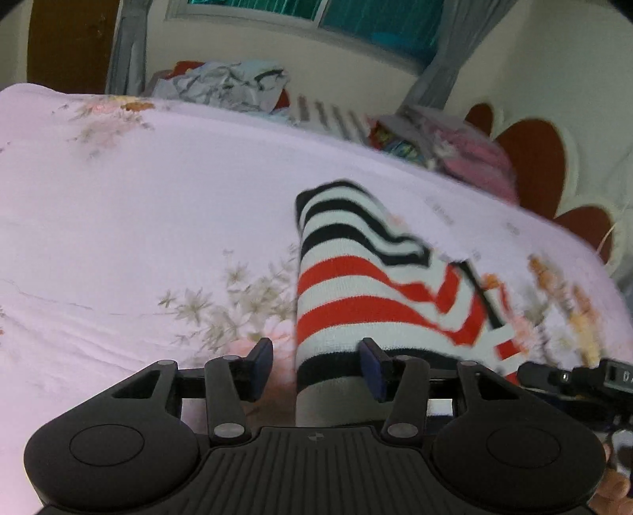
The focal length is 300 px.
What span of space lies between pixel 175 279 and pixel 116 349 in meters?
0.073

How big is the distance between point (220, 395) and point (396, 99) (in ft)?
6.542

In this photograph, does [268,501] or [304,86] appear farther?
[304,86]

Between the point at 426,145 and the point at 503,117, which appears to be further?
the point at 503,117

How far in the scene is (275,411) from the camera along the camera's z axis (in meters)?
0.178

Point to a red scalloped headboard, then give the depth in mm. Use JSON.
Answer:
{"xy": [534, 159], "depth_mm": 1126}

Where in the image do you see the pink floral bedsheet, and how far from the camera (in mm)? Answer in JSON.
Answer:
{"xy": [139, 206], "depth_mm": 244}

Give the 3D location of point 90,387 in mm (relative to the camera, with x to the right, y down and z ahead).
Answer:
(-146, 70, 137)

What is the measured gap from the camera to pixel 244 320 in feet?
0.703

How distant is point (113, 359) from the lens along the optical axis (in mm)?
157

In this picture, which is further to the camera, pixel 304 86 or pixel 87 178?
pixel 304 86

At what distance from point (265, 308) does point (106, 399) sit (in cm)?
16.8

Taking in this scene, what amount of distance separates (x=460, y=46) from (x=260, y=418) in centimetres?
207.9

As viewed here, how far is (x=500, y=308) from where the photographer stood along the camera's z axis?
32.5cm

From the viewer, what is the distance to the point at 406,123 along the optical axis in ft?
3.939

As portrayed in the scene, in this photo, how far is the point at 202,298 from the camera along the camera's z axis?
21.2 centimetres

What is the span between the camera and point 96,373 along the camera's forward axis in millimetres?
145

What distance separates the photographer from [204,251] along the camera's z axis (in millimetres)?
241

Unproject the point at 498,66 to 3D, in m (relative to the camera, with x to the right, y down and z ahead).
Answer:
(1.234, -1.436, 1.365)
